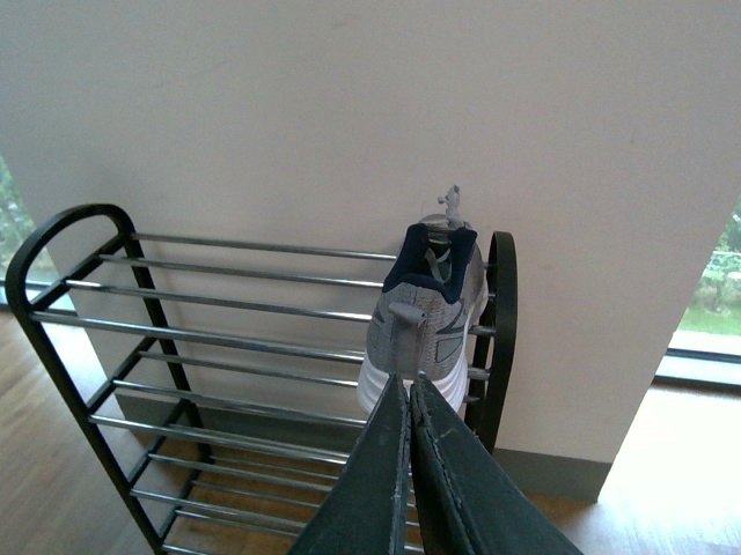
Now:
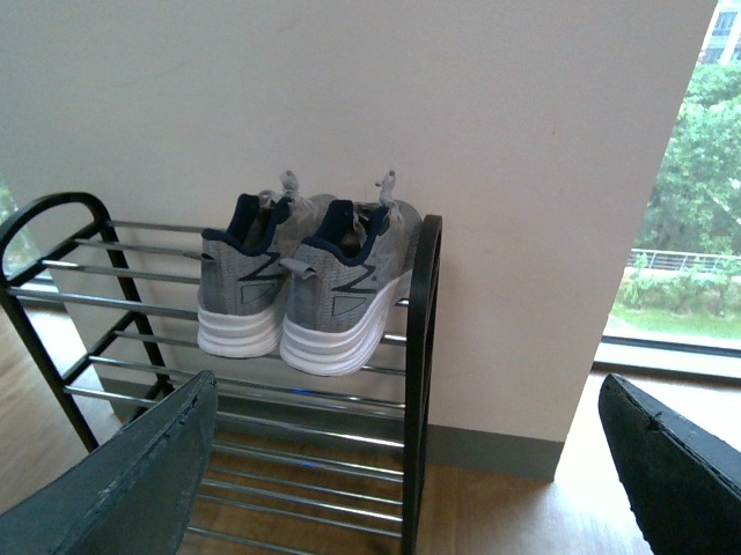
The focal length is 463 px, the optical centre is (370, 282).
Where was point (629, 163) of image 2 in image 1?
[637, 170]
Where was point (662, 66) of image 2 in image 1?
[674, 69]
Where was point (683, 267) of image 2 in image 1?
hidden
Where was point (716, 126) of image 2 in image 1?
hidden
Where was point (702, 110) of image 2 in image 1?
hidden
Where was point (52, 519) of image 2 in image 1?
on the gripper
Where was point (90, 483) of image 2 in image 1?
on the gripper
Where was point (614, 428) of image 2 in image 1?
on the gripper
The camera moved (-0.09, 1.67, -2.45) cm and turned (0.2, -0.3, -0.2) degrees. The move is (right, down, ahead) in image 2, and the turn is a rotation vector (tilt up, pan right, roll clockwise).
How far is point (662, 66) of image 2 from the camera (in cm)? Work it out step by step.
Same point in image 1: (674, 69)
Lens distortion: small
With the camera's turn undone = (674, 69) rotated by (-0.2, 0.3, 0.2) degrees = (678, 71)
Parallax in x = 678 - 662 = 16 px
Pixels from centre = 678 - 370 = 308 px
Depth = (focal length × move right - pixels from centre × move ahead) / parallax = (463 × (-0.09) - 308 × (-2.45)) / 16 = (-41.67 - (-754.6)) / 16 = 712.93 / 16 = 44.6 cm
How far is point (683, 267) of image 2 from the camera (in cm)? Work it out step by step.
Same point in image 1: hidden, so can't triangulate
Depth ≈ 98.5 cm
